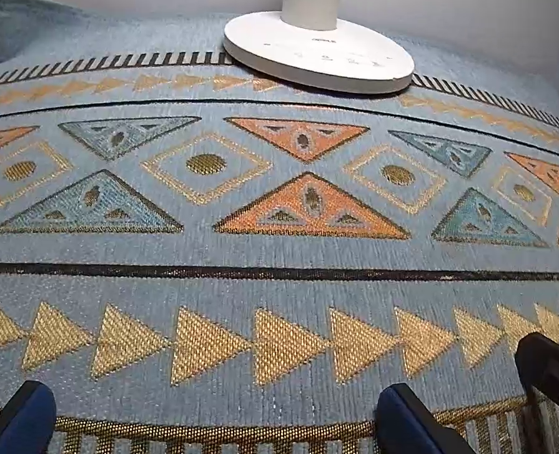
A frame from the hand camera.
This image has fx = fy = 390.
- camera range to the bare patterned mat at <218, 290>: 0.133 metres
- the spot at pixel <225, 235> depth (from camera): 0.151 metres
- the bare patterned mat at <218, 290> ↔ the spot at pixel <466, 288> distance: 0.105 metres
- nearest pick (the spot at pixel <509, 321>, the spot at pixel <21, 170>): the spot at pixel <509, 321>
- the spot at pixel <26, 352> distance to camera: 0.103 metres
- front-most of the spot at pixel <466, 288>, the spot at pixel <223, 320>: the spot at pixel <223, 320>
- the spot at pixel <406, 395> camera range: 0.099 metres
